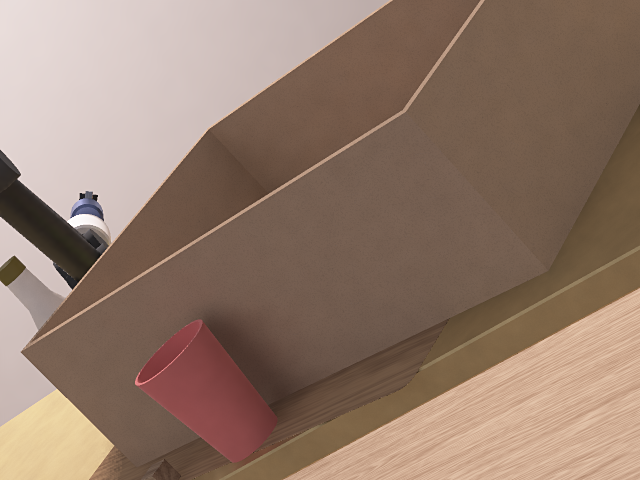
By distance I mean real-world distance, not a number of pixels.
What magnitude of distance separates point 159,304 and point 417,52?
405 millimetres

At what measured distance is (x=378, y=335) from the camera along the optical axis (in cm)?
147.1

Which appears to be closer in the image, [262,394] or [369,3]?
[262,394]

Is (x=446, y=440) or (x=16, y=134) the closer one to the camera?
(x=446, y=440)

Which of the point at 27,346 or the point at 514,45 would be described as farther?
the point at 27,346

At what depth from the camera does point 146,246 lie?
1.861m

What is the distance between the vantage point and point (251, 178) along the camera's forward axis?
1994 millimetres

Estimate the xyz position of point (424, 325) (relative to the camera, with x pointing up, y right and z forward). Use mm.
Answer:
(-72, 88, 1438)

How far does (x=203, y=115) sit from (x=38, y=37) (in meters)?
0.562

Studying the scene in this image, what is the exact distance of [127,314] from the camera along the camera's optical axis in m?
1.608

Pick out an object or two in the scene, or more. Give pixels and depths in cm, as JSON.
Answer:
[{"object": "cup", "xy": [207, 392], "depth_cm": 149.8}]

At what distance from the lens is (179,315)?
1.575 m

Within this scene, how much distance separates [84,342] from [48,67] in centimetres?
353.1

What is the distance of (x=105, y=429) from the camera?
174.4 centimetres

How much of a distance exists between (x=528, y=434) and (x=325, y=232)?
209.1 centimetres

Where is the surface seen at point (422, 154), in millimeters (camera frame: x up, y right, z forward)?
(66, 79, 1318)

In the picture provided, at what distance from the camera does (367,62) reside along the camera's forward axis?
1811 millimetres

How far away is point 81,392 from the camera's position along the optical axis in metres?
1.722
